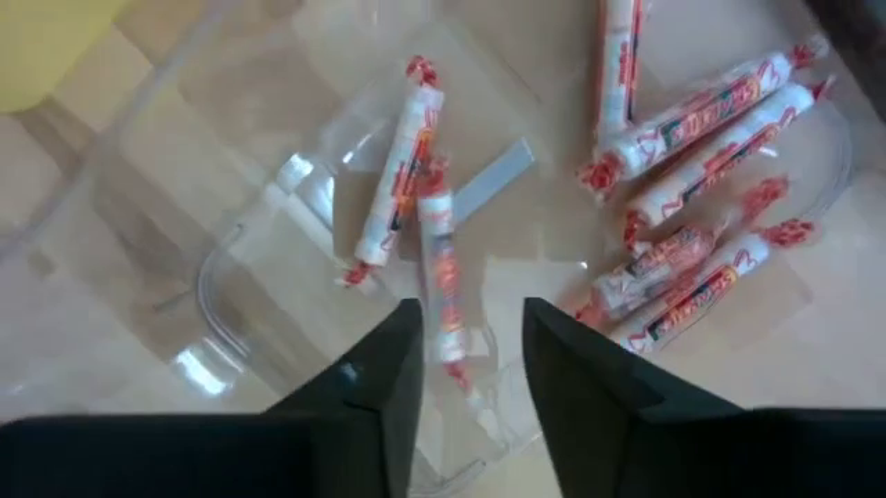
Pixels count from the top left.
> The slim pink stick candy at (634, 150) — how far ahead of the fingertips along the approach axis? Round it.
4 cm
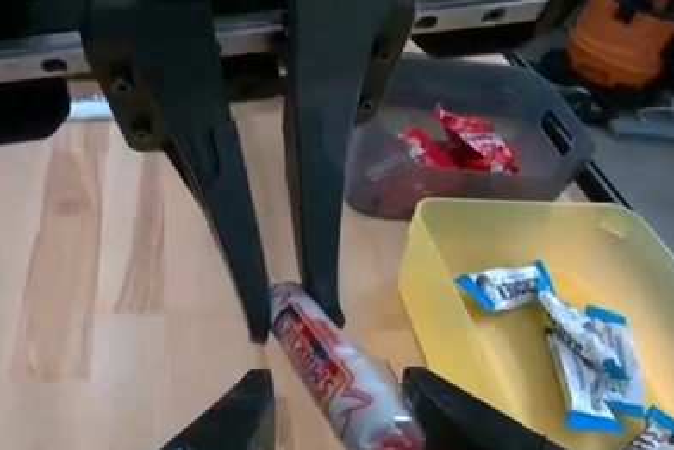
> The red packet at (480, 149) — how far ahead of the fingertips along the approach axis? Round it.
42 cm
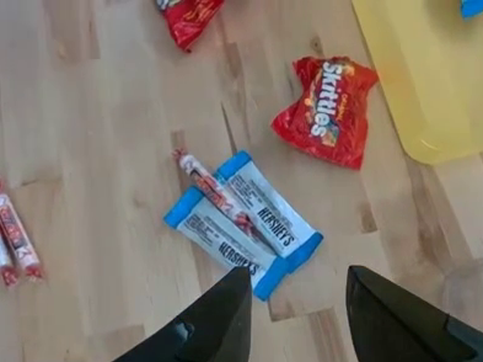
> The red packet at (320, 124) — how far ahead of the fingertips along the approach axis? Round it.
20 cm
